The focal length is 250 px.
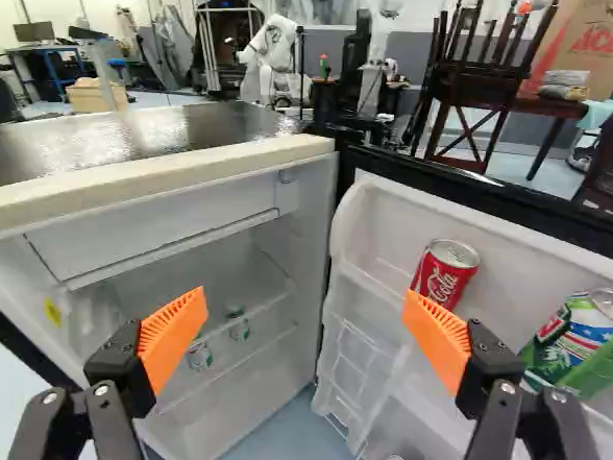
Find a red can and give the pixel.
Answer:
(444, 274)

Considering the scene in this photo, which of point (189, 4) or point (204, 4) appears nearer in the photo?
point (204, 4)

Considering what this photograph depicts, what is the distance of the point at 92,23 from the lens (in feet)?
18.337

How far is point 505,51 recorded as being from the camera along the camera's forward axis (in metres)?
1.743

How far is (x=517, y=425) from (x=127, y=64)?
28.753ft

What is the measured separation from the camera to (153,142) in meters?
0.333

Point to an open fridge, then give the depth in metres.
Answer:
(153, 175), 0.255 metres

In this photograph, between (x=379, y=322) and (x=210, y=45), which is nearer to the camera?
(x=379, y=322)

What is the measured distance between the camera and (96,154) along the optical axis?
0.950ft

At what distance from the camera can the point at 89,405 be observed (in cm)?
9.2

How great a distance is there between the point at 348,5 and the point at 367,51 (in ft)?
5.336

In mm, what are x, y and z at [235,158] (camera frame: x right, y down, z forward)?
(-85, -85, 300)

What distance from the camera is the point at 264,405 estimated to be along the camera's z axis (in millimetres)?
732

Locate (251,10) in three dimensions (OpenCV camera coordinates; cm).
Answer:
(-84.8, -339.8, 393.1)

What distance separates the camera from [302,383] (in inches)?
31.45

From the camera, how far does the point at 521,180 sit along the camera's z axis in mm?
2381

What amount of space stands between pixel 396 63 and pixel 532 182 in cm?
188.2

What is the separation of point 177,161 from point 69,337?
0.258 m
